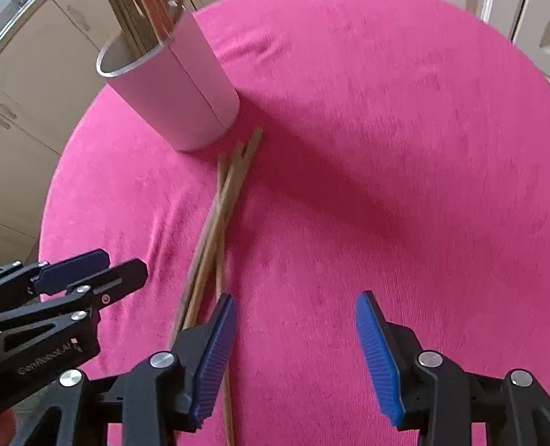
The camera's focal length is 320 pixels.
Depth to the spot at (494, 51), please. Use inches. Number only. 8.6
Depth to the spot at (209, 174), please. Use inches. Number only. 10.2
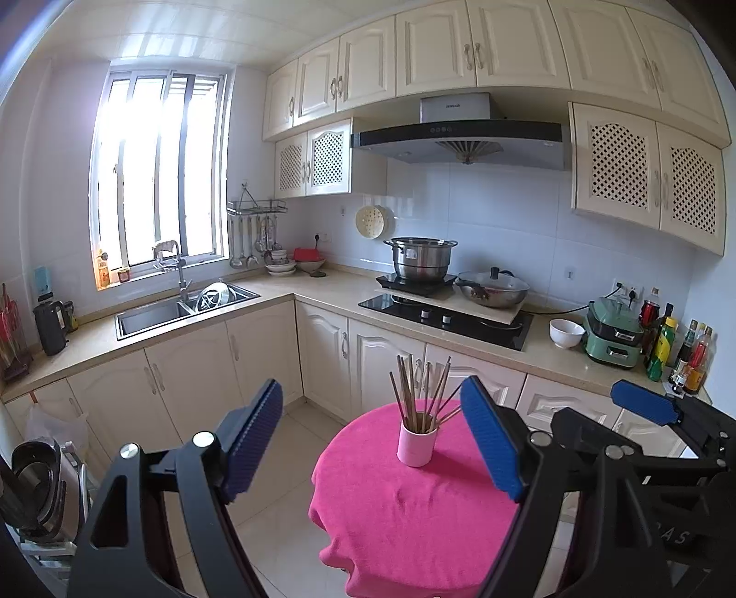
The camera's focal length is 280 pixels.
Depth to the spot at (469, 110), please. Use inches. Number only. 34.0
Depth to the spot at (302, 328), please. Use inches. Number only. 60.9
